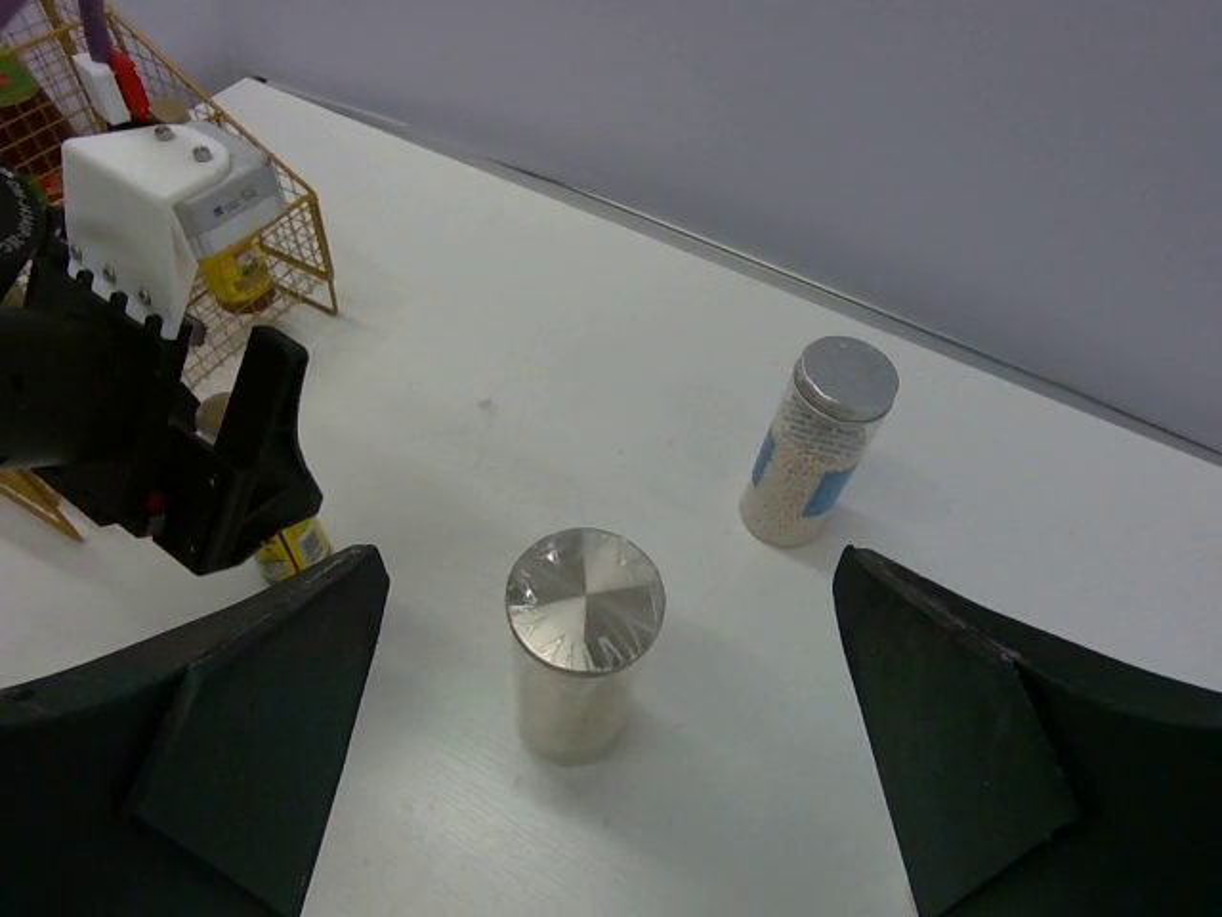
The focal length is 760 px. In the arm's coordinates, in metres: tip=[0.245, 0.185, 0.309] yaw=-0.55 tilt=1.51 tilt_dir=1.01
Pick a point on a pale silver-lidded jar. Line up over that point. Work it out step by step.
Pale silver-lidded jar: at (583, 639)
Where the gripper would land: (558, 850)
Offset right in the image ≈ 0.003 m
Offset up in the image ≈ 0.054 m
Image right, in the arm's axes = (cos(yaw), sin(yaw)) = (cos(-0.55), sin(-0.55)) = (0.853, -0.523)
Image up, in the arm's axes = (-sin(yaw), cos(yaw)) = (0.523, 0.853)
Move = offset right * image right + offset up * image up = 0.003 * (0.853, -0.523) + 0.054 * (0.523, 0.853) = (0.031, 0.044) m
New position = tip + move = (0.245, 0.185) + (0.031, 0.044) = (0.276, 0.229) m
Length of the move = sqrt(0.031^2 + 0.044^2) = 0.054 m
Already lined up (within 0.02 m)? 0.054 >= 0.02, so no
